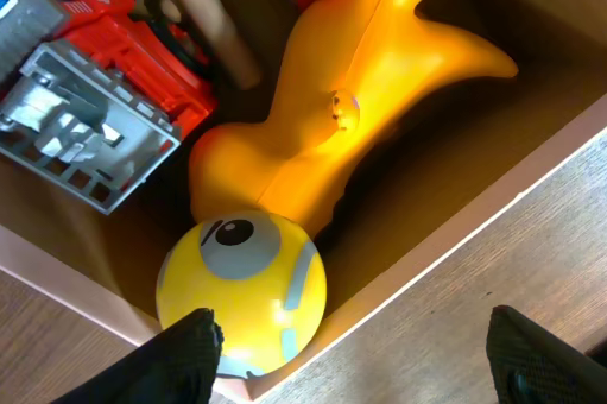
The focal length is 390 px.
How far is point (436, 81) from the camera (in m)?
0.152
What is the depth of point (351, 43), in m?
0.139
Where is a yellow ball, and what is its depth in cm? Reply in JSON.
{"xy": [242, 267], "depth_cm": 12.6}
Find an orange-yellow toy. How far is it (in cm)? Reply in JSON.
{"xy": [370, 57], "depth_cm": 14.0}
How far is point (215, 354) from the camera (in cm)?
10.1
